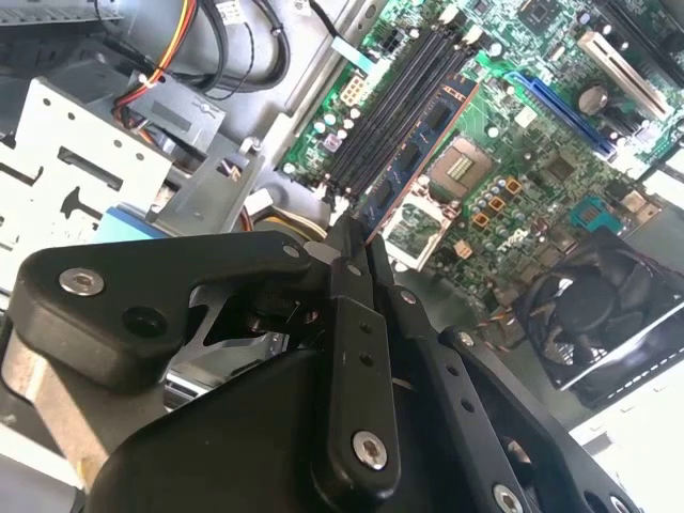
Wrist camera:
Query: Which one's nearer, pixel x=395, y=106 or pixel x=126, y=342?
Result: pixel x=126, y=342
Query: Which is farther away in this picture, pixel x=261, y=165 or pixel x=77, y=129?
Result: pixel x=261, y=165
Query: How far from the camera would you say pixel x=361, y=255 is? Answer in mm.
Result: ~136 mm
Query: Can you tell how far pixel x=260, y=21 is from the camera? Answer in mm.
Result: ~294 mm
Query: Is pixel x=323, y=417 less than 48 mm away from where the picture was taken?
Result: nope
